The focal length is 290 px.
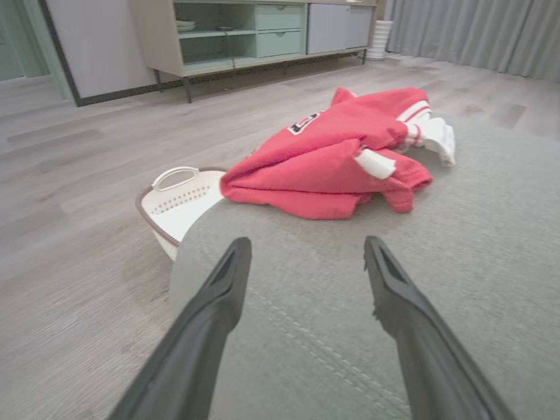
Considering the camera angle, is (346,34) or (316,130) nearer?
(316,130)

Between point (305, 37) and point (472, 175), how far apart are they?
84.48 inches

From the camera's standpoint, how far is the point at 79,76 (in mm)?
1549

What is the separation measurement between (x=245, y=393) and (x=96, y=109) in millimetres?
1809

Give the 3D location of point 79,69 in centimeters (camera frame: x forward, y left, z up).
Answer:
(153.2, 101.4, 71.5)

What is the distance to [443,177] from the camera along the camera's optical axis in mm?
271

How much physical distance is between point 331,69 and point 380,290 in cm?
277.0

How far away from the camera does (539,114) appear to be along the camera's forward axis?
1680mm

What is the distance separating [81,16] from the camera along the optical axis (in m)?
1.443

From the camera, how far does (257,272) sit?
204 mm

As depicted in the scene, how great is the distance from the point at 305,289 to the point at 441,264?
96 mm

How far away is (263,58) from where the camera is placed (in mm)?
1905

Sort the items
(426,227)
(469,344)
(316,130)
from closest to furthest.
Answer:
(469,344), (426,227), (316,130)

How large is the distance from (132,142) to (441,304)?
1324 millimetres

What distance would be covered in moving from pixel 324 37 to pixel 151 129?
155.6 cm

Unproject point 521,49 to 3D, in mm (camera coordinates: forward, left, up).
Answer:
(2622, -2402, 1614)

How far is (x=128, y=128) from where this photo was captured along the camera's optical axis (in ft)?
4.458

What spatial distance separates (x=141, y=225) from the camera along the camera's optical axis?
2.612 feet

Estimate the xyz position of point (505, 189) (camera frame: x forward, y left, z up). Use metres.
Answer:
(0.246, -0.209, 0.019)

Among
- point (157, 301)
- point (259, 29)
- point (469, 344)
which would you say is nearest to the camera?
point (469, 344)

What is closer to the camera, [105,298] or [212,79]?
[105,298]

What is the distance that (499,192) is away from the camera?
24.3cm

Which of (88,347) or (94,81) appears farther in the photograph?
(94,81)
